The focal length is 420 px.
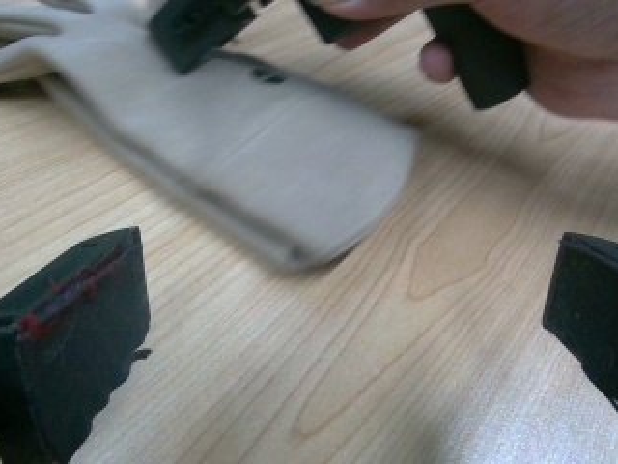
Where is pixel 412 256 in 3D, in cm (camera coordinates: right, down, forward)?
(3.8, 0.9, 15.6)

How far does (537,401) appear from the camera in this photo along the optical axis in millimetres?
121

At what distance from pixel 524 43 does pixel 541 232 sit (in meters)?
0.072

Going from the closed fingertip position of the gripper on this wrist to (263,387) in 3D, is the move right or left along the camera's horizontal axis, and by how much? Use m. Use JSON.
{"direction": "left", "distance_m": 0.022}

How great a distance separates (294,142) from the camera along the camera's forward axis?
0.571 ft

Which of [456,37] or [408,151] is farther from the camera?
[408,151]

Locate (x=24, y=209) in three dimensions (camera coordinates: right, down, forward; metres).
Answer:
(-0.110, -0.009, 0.160)

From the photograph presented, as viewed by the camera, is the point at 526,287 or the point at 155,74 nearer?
the point at 526,287

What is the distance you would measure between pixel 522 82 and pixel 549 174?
5.7 centimetres

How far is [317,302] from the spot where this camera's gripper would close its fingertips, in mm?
31

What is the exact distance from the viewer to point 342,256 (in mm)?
154

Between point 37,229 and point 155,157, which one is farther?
point 155,157

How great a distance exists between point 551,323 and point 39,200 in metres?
0.178

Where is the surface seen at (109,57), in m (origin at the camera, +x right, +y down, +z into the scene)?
(-0.090, -0.079, 0.188)

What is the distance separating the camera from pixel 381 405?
118mm

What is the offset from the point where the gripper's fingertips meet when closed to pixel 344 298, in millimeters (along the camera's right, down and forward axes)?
(3, 15, 28)

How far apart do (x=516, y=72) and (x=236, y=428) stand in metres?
0.153

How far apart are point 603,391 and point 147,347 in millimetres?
114

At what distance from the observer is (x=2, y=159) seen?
0.180 meters

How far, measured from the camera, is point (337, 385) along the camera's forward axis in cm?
12.1

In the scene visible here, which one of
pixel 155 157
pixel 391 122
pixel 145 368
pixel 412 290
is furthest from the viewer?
pixel 391 122

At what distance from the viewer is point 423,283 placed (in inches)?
5.82

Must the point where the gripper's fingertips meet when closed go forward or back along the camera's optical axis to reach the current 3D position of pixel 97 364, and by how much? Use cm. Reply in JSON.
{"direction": "back", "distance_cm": 4.4}

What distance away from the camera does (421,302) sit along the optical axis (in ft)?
0.467

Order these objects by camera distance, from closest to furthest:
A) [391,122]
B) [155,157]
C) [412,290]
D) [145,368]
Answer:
[145,368] → [412,290] → [155,157] → [391,122]

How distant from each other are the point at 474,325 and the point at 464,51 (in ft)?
0.328

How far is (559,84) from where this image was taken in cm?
14.8
